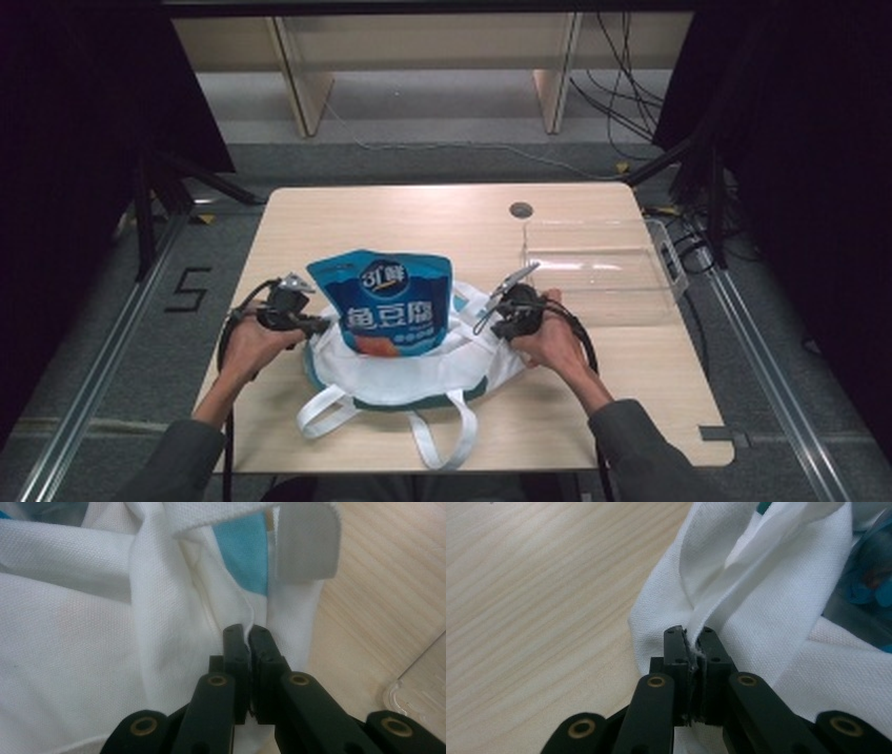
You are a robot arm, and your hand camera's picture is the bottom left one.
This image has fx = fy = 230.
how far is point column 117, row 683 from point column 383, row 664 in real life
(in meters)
I'd say 0.13 m.
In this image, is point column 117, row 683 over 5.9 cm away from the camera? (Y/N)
Y.
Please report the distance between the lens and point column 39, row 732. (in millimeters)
Depth: 96 mm.
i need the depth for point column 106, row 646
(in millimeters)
Close to 105 mm.
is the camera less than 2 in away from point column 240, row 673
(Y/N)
N.
